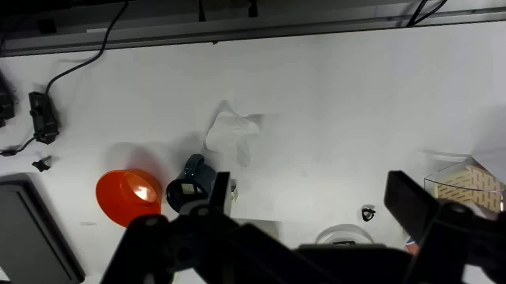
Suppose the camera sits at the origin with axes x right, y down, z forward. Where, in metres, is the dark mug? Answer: -0.155, 0.109, 0.702
